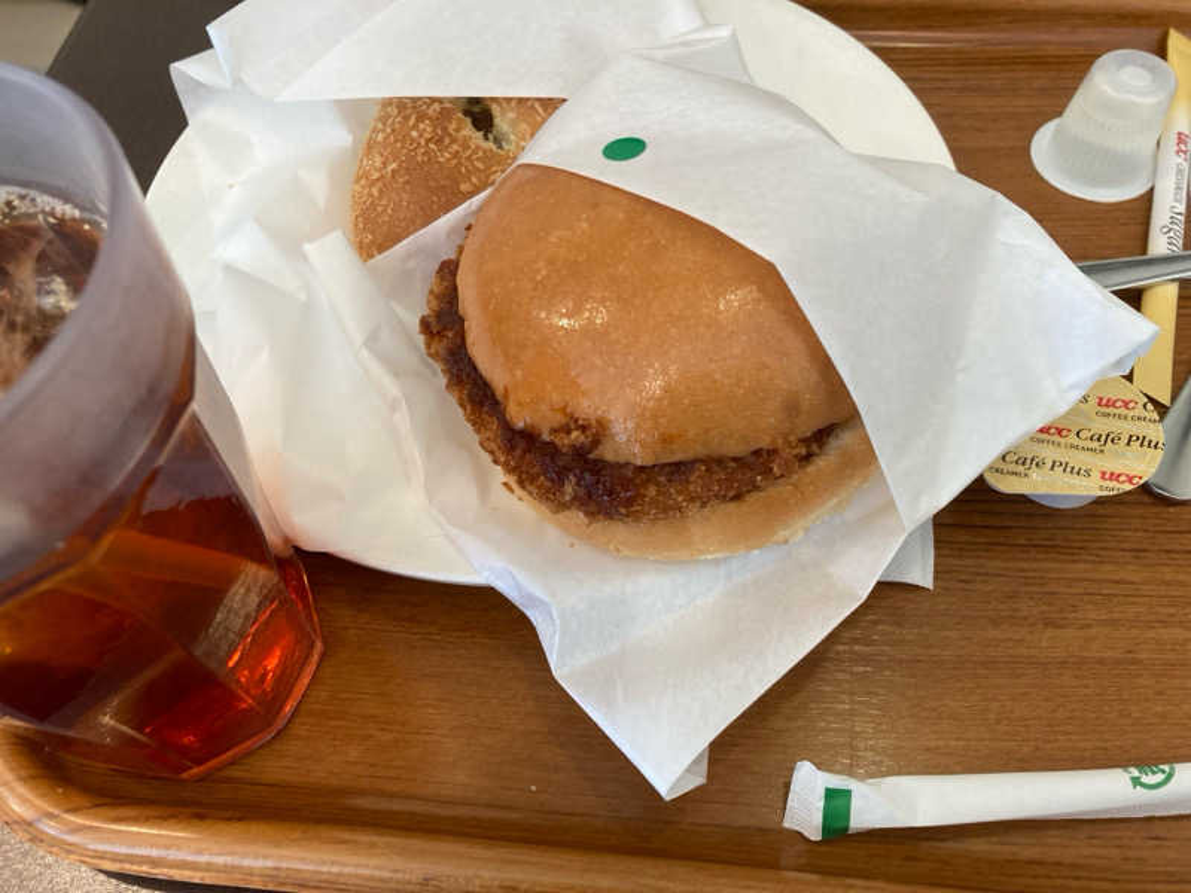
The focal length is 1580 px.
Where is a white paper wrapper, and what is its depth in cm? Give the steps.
Position in the image: (870, 259)
Edge pixels: (542, 640), (959, 182)
Span in the image = sqrt((959 - 542)^2 + (640 - 182)^2) = 619 px
Physical span ≈ 14.0 cm
Depth = focal length * physical span / span in the image = 1580 * 14.0 / 619 = 35.7 cm
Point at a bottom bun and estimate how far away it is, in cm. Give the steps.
Position in the image: (739, 514)
Edge pixels: (575, 538), (876, 466)
Span in the image = sqrt((876 - 575)^2 + (538 - 466)^2) = 309 px
Physical span ≈ 7.2 cm
Depth = focal length * physical span / span in the image = 1580 * 7.2 / 309 = 36.8 cm
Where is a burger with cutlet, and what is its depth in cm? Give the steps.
Position in the image: (640, 374)
Edge pixels: (466, 244), (837, 508)
Span in the image = sqrt((837 - 466)^2 + (508 - 244)^2) = 455 px
Physical span ≈ 10.3 cm
Depth = focal length * physical span / span in the image = 1580 * 10.3 / 455 = 35.8 cm
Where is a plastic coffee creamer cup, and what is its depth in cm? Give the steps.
Position in the image: (1086, 450)
Edge pixels: (996, 490), (1157, 417)
Span in the image = sqrt((1157 - 996)^2 + (490 - 417)^2) = 177 px
Physical span ≈ 4.3 cm
Depth = focal length * physical span / span in the image = 1580 * 4.3 / 177 = 38.4 cm
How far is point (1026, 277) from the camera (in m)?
0.358
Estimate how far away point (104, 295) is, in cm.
27.0
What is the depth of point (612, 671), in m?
0.359
